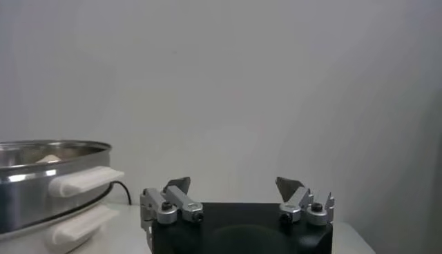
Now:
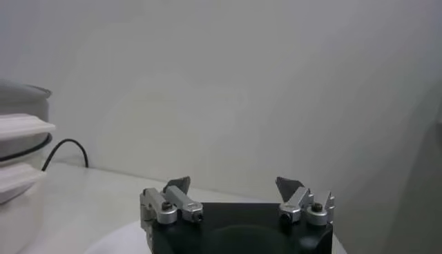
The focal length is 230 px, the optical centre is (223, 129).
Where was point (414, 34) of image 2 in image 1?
[409, 50]
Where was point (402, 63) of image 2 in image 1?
[403, 76]
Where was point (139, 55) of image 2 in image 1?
[168, 101]
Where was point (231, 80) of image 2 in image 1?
[250, 112]
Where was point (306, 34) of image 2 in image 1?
[310, 63]
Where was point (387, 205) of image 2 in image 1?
[418, 211]
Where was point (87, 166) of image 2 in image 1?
[130, 204]
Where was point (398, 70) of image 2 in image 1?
[402, 83]
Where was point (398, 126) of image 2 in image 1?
[413, 133]
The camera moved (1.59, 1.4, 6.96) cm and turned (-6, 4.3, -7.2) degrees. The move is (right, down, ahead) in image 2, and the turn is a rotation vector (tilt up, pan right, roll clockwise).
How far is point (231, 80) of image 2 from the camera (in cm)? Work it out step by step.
Match in image 1: (250, 112)
Lens distortion: small
Corrected for the turn = (250, 112) rotated by (6, -4.3, 7.2) degrees = (236, 90)
Disparity in y = 90 - 80 = 10 px
Pixels from centre = 90 - 129 = -39 px
Depth = (focal length × move down - pixels from centre × move ahead) / disparity = (230 × 1.4 - (-39) × 6.96) / 10 = (322 - (-271.44)) / 10 = 593.44 / 10 = 59.3 cm
